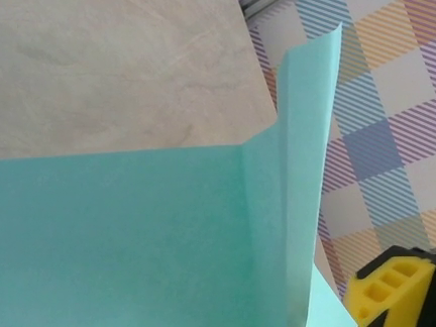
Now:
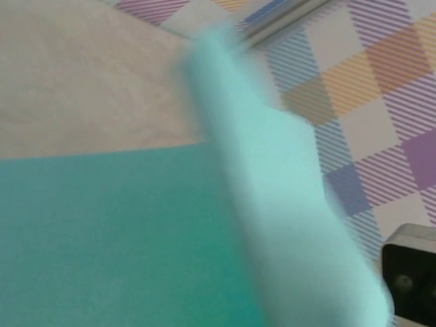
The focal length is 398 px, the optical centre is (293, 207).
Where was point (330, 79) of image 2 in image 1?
[364, 30]
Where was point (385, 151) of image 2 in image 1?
[420, 106]
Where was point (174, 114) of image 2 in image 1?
[206, 64]
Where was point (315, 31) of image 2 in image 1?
out of view
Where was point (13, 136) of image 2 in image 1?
[54, 77]
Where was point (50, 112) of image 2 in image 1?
[88, 55]
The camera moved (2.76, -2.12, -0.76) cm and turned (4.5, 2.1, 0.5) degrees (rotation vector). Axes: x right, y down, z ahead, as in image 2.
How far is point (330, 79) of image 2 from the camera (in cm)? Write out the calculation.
Same point in image 1: (364, 30)
Lens distortion: small
Corrected for the turn = (364, 30) rotated by (-4.5, -2.1, -0.5) degrees = (346, 67)
Shift in x = 346 - 330 = 16 px
Pixels from centre = 346 - 293 = 53 px
Depth = (focal length · move right - pixels from centre · move ahead) / shift = (398 · 2.76 - 53 · (-0.76)) / 16 = (1098.48 - (-40.28)) / 16 = 1138.76 / 16 = 71.2 cm
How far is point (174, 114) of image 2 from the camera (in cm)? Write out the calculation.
Same point in image 1: (206, 64)
Lens distortion: small
Corrected for the turn = (206, 64) rotated by (-4.5, -2.1, -0.5) degrees = (192, 98)
Shift in x = 192 - 174 = 18 px
Pixels from centre = 192 - 293 = -101 px
Depth = (focal length · move right - pixels from centre · move ahead) / shift = (398 · 2.76 - (-101) · (-0.76)) / 18 = (1098.48 - 76.76) / 18 = 1021.72 / 18 = 56.8 cm
